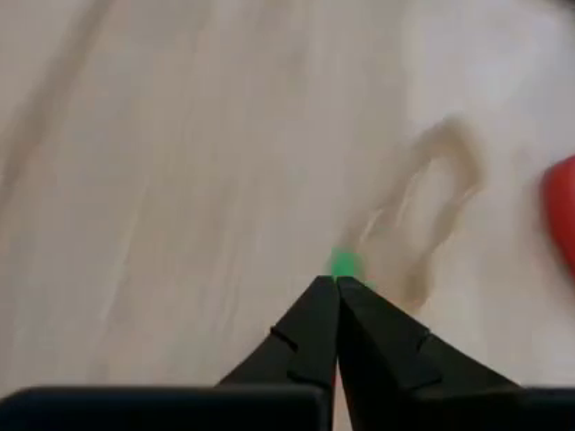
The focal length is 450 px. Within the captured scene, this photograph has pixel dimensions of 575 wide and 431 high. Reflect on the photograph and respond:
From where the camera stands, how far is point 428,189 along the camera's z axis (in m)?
0.271

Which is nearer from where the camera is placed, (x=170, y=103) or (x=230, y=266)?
(x=230, y=266)

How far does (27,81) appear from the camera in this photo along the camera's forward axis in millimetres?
183

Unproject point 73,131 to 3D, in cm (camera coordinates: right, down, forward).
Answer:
(-8.8, -3.4, 18.3)

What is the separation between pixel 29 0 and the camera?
200 mm

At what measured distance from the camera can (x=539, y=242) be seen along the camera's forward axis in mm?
302

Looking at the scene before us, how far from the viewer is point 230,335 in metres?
0.177

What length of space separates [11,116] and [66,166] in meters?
0.029

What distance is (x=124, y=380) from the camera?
153 mm

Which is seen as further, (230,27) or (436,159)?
(436,159)

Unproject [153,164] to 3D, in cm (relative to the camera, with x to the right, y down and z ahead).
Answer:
(-5.8, -2.2, 19.4)

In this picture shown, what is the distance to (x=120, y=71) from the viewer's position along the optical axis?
0.678ft

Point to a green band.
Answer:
[341, 262]

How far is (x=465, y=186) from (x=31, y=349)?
0.253 meters

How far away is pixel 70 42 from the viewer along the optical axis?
0.201 metres

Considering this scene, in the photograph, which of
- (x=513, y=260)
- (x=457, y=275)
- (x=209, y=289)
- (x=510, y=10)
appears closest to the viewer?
(x=209, y=289)

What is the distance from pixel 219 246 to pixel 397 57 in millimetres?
208

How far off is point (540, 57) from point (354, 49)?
0.250 m
